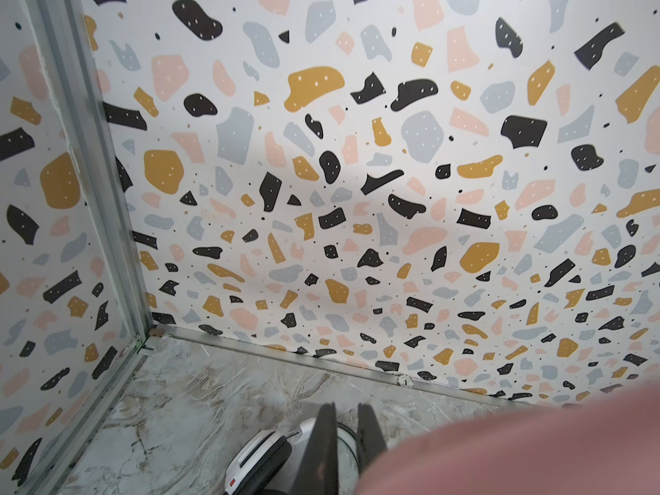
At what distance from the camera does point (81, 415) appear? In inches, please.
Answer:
Its depth is about 19.2 in.
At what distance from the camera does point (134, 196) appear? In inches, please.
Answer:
Its depth is about 17.9 in.
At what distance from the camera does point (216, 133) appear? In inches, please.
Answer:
Its depth is about 15.4 in.
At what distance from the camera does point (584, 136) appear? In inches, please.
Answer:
Its depth is about 13.6 in.
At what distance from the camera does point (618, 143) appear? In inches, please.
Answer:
Its depth is about 13.6 in.
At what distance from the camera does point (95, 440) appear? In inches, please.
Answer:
Its depth is about 17.3 in.
